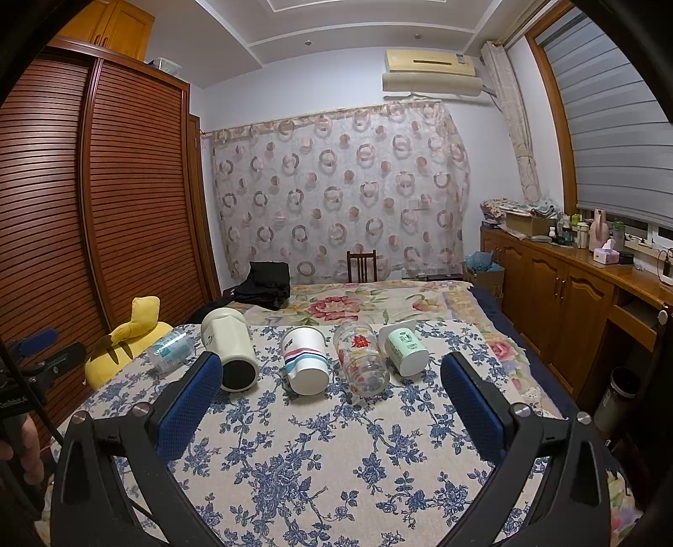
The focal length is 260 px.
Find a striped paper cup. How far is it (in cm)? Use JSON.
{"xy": [305, 360], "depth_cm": 32.2}
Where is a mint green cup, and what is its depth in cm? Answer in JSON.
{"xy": [404, 349], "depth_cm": 33.0}
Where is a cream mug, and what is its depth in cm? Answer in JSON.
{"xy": [229, 348], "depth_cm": 33.2}
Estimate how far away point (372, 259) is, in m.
2.199
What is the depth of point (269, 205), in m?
2.199
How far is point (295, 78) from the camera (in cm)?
181.4
